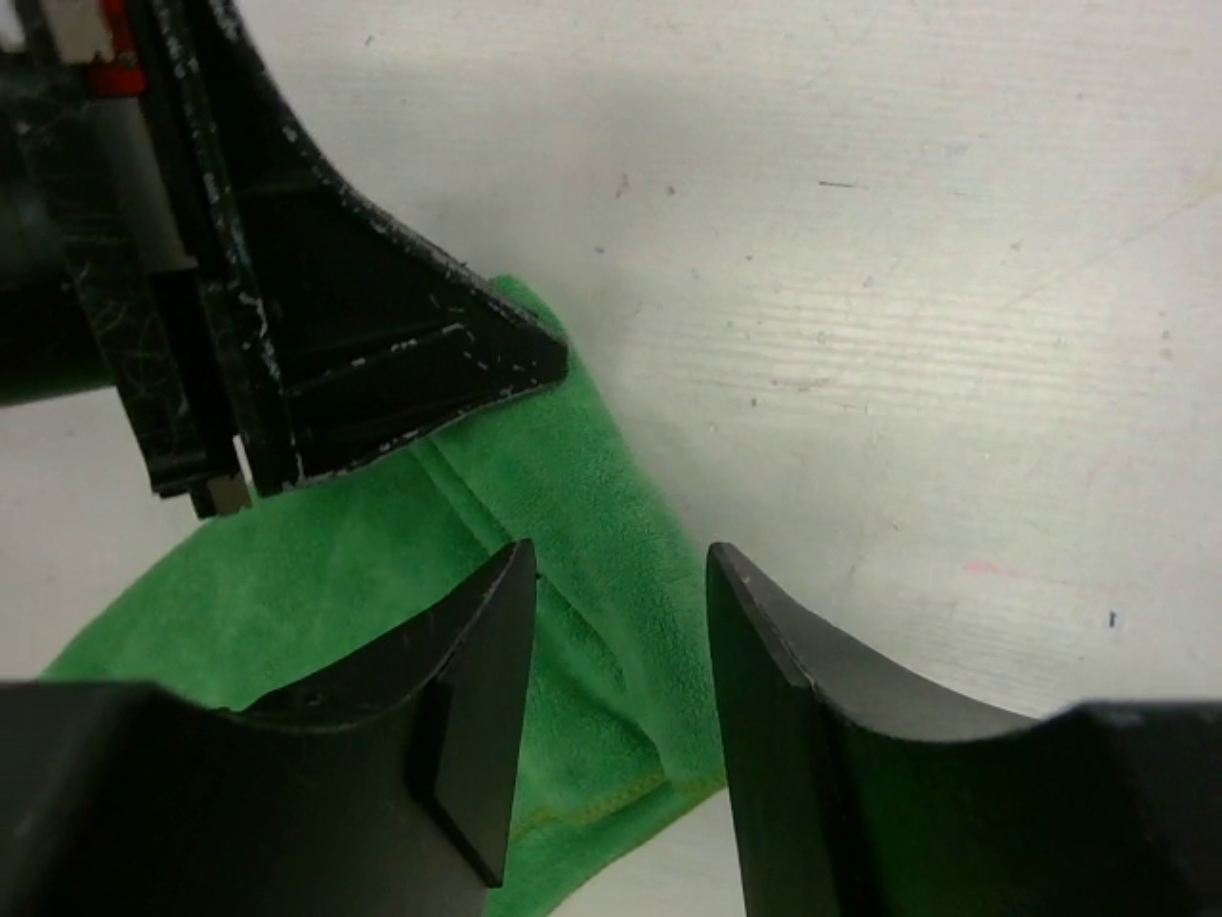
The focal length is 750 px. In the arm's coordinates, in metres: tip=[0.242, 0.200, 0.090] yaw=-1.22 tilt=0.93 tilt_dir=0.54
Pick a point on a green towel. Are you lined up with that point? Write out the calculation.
Green towel: at (281, 587)
Going straight down, the gripper lands at: (670, 543)
Error right in the picture ≈ -0.125 m
Error up in the picture ≈ -0.017 m
Picture right, in the arm's axes = (cos(yaw), sin(yaw)) = (cos(-1.22), sin(-1.22)) = (0.344, -0.939)
Picture up, in the arm's axes = (-sin(yaw), cos(yaw)) = (0.939, 0.344)
Move = error right * picture right + error up * picture up = -0.125 * (0.344, -0.939) + (-0.017) * (0.939, 0.344) = (-0.059, 0.112) m
New position = tip + move = (0.242, 0.200) + (-0.059, 0.112) = (0.183, 0.312) m
Distance to move = sqrt((-0.059)^2 + 0.112^2) = 0.127 m
Lined up (within 0.02 m)? 0.127 >= 0.02, so no
